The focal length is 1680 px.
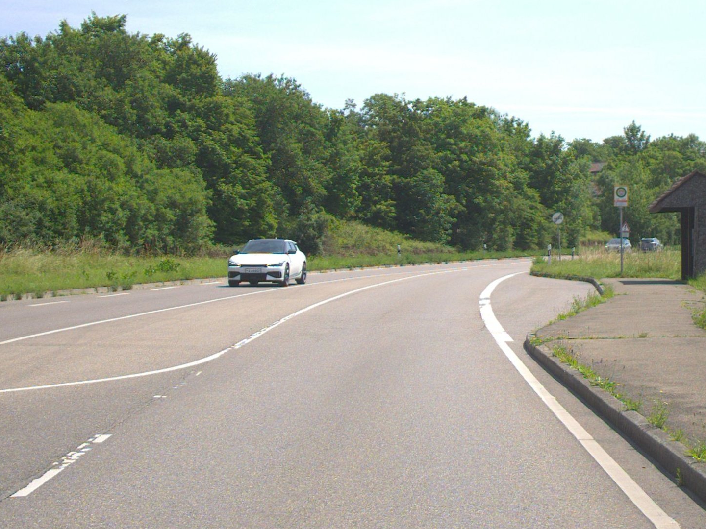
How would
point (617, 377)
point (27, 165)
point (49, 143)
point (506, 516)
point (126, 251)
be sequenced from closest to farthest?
point (506, 516), point (617, 377), point (126, 251), point (49, 143), point (27, 165)

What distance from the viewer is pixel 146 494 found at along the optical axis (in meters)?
9.98

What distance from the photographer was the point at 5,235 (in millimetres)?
61121

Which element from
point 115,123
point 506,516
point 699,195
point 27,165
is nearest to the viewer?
point 506,516

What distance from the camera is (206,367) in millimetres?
19659

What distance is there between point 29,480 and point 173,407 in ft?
14.5

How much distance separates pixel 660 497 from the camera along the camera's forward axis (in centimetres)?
972

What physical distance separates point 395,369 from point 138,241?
2105 inches

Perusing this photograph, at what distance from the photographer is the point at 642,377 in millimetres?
15965

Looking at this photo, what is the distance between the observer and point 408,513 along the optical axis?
9253 millimetres

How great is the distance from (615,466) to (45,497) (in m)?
3.71

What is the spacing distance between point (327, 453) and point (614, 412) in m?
3.26

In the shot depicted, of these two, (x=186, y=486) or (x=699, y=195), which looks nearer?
(x=186, y=486)

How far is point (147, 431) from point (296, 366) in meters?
6.61

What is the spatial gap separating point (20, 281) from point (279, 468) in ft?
119

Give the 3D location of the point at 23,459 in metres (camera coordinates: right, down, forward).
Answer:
(-2.24, 1.32, 11.50)

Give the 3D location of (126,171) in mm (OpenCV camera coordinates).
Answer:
(-9710, -3978, 72419)

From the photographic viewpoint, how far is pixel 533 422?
1367 centimetres

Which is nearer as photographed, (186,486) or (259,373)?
(186,486)

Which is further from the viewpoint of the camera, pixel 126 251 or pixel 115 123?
pixel 115 123

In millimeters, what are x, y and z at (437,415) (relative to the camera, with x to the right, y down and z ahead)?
(719, 1274, 14284)

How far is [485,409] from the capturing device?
14764mm

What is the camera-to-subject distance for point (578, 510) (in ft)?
30.6
